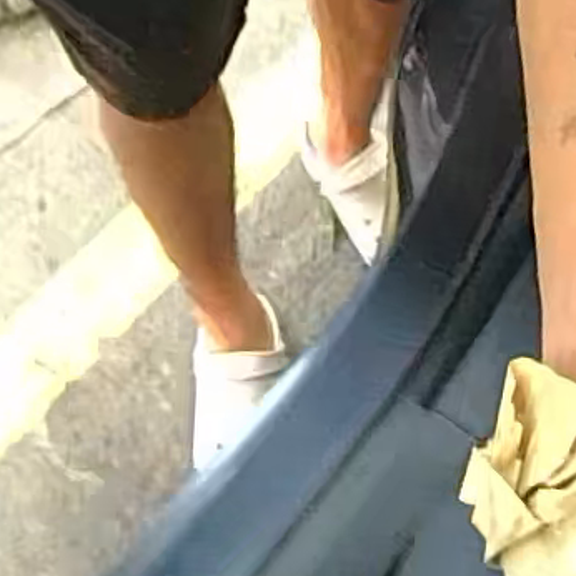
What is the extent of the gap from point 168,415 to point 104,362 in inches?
3.94

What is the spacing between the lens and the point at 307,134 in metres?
1.176

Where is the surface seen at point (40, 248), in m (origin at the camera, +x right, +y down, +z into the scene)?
(-0.284, -0.044, 1.176)

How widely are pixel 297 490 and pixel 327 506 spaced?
31 millimetres

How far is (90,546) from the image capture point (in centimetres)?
101.4

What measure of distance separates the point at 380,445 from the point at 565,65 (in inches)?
14.11

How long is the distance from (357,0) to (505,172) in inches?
13.45

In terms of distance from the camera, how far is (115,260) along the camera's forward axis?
1.146 m

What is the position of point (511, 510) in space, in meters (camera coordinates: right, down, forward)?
(0.061, 0.061, 0.250)

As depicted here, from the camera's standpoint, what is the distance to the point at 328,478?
2.085 ft

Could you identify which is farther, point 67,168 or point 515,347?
point 67,168

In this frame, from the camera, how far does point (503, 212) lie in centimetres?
56.4

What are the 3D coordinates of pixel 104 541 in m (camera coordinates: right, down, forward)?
(-0.189, 0.267, 1.015)

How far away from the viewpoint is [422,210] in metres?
0.629

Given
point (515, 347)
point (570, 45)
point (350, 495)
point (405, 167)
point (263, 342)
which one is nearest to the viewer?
point (570, 45)

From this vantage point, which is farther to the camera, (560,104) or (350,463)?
(350,463)

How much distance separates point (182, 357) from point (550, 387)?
846 millimetres

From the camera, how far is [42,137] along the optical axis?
1226 millimetres

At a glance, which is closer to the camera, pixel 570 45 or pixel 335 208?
pixel 570 45

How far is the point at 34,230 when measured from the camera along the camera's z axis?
1.185 meters

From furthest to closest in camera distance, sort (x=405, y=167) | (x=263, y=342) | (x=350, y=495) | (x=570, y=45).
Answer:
(x=263, y=342) → (x=405, y=167) → (x=350, y=495) → (x=570, y=45)

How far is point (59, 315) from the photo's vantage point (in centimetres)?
113.5

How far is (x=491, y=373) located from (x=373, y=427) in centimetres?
10.4
